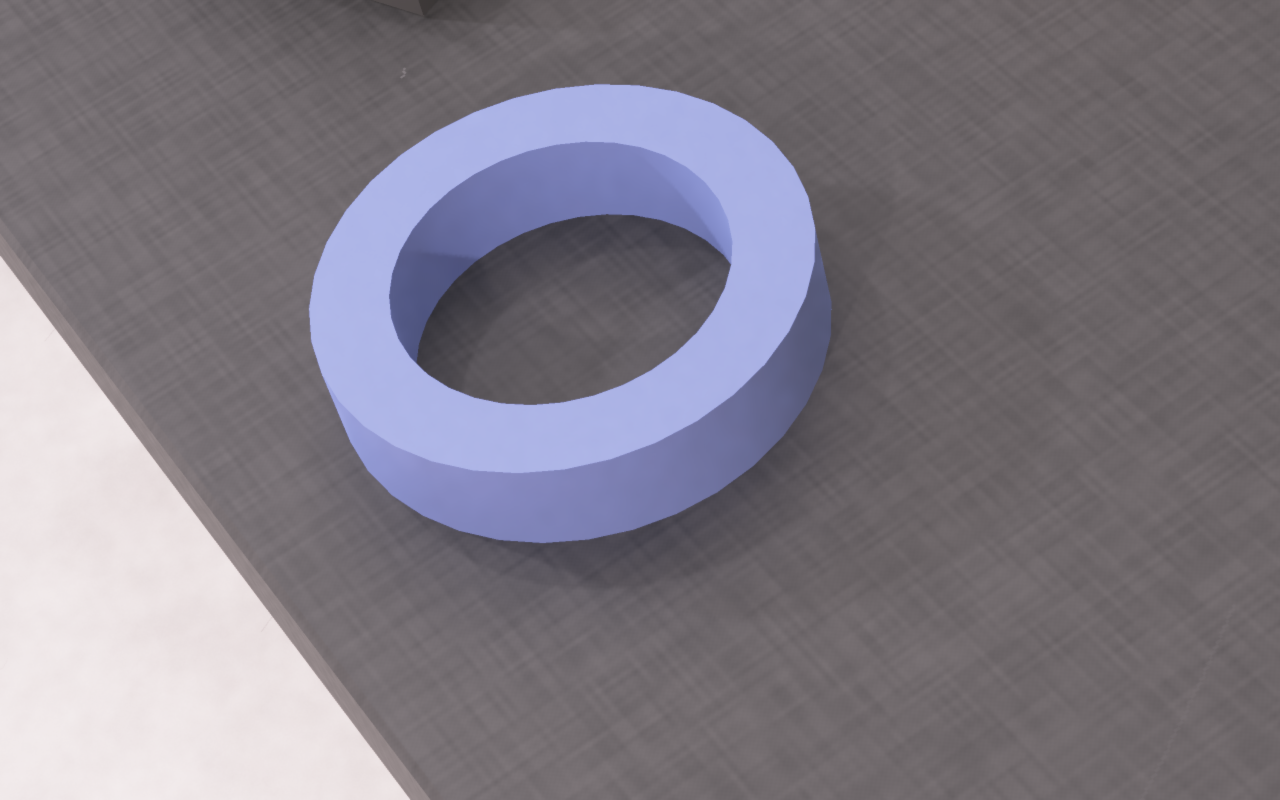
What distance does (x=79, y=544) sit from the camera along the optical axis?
1.833 metres

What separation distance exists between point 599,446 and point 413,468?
4.2 cm

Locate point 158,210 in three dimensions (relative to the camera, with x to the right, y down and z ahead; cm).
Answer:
(-11.5, -4.5, 74.7)

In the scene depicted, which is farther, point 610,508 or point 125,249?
point 125,249

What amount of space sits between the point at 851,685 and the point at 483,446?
92 mm

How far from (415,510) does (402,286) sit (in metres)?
0.053

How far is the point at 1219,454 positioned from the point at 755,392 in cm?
9.6

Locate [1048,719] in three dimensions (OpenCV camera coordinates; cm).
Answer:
(7.9, 6.2, 60.7)

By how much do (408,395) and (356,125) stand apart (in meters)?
0.114

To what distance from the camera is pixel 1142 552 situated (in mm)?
628

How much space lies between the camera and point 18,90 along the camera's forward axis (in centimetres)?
78.4

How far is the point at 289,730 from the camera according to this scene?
171.7 centimetres

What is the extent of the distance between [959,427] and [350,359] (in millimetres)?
131

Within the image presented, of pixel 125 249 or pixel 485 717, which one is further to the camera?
pixel 125 249

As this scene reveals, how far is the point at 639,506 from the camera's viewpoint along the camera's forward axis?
65.2 centimetres

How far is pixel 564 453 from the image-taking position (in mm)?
642

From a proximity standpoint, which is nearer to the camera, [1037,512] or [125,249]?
[1037,512]

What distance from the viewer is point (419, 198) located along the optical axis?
2.289ft

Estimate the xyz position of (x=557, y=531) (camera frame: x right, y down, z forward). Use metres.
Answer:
(-0.017, 0.028, 0.656)

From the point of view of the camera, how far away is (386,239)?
2.269 ft

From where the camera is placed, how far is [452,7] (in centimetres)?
77.3
